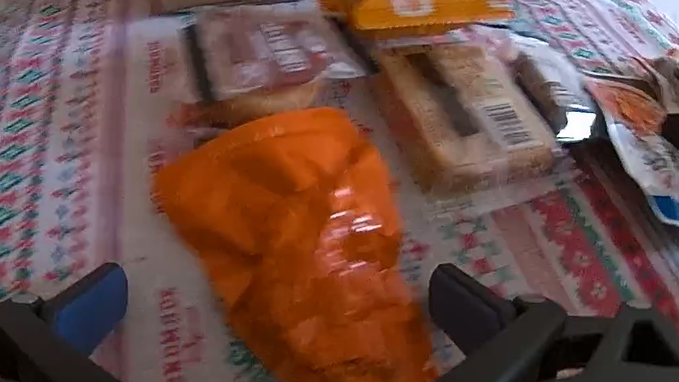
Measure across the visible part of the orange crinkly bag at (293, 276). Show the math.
Actual size ≈ 5.9 cm
Edges: (224, 318), (399, 214)
Size in the image = √((399 - 224)² + (318 - 214)²) = 204 px
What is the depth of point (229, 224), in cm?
13.5
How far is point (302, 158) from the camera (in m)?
0.138
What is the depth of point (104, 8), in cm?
27.5
